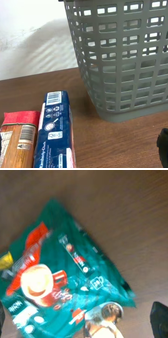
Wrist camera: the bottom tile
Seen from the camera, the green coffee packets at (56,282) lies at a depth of 22.5 centimeters.
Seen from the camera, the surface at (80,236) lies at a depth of 25.5 centimeters.
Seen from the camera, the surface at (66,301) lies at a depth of 23.5 centimeters.
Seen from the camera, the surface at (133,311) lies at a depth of 27.3 centimeters.
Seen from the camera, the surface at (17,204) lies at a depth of 34.1 centimeters.
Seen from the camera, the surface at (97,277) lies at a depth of 22.7 centimeters.
